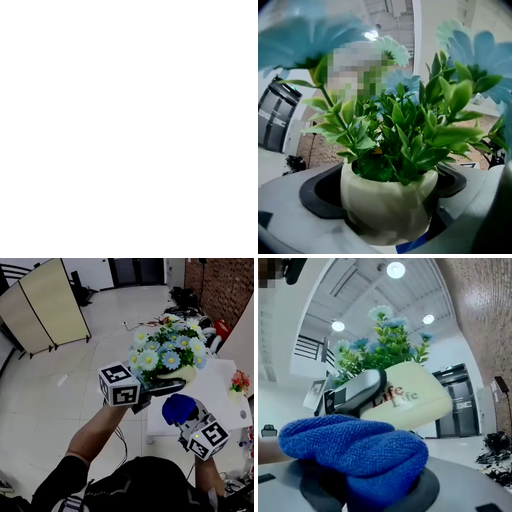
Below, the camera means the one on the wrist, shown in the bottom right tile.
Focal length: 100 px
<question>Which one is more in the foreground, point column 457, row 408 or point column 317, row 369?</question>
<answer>point column 317, row 369</answer>
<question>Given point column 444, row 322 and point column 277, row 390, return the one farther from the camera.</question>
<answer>point column 444, row 322</answer>
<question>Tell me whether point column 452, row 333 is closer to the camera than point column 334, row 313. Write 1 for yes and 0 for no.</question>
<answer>0</answer>
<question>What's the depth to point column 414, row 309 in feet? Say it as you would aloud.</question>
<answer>fourteen feet</answer>
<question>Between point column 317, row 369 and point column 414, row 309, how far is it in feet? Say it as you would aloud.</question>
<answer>sixteen feet</answer>
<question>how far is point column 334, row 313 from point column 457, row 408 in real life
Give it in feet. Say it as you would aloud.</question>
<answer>twenty-four feet</answer>
